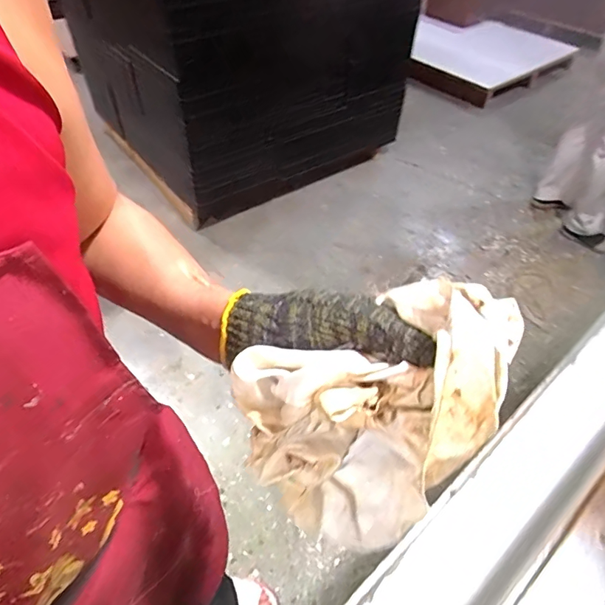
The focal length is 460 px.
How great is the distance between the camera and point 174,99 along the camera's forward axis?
1645 millimetres

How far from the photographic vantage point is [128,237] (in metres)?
0.346

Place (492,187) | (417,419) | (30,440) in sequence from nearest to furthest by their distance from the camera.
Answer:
1. (30,440)
2. (417,419)
3. (492,187)

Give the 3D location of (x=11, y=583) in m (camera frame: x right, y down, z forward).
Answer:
(-0.145, 0.140, 0.231)

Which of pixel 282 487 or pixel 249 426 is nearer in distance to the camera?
pixel 282 487

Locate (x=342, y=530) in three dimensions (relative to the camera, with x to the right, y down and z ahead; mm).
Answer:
(28, 157, 319)

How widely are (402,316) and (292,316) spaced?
6.5 centimetres

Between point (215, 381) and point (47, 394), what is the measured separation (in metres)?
1.380

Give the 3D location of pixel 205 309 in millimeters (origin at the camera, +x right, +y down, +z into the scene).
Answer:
(-65, 5, 313)

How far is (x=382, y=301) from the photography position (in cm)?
27.1

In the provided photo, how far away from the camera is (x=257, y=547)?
1189 mm

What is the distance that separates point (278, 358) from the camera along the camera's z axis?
26.7 cm

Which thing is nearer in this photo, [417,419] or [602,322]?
[417,419]

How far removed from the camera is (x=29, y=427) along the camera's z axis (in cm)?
19.1

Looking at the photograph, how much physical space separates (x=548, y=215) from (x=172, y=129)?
64.34 inches

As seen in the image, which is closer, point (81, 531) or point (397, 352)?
point (397, 352)

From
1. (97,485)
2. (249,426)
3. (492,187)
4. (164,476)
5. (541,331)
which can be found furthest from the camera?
(492,187)

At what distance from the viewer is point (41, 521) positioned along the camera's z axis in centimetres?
22.3

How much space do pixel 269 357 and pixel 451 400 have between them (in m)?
0.103

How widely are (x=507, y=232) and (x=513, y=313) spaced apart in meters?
2.052

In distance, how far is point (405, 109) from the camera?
2.582 metres

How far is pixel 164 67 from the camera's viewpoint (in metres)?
1.582

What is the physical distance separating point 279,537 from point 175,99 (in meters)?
1.459
